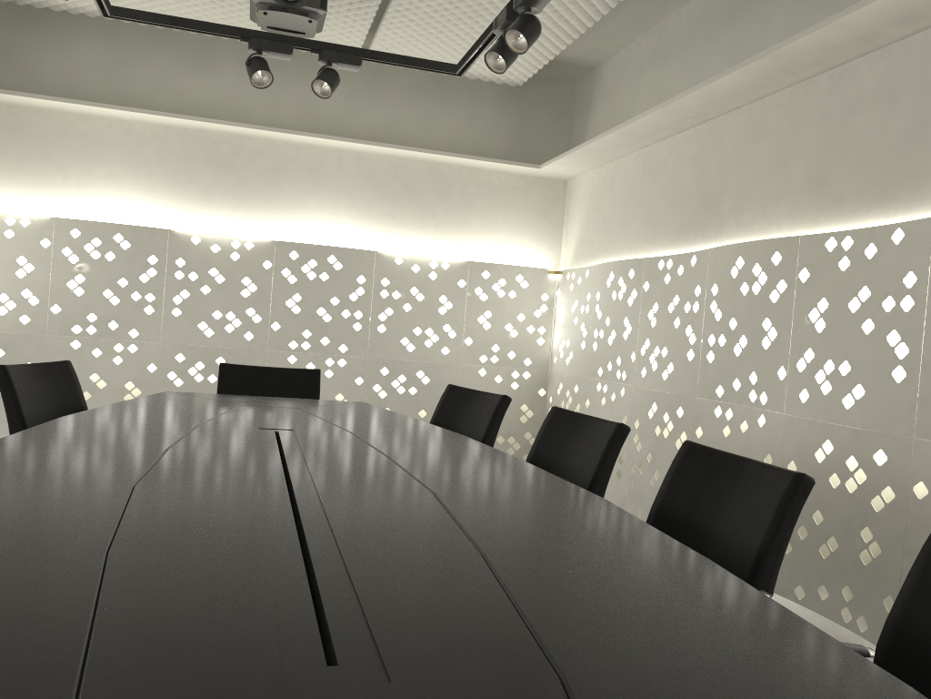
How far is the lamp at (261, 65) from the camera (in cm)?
326.4
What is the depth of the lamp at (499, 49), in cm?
281.1
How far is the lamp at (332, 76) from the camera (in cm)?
334.8
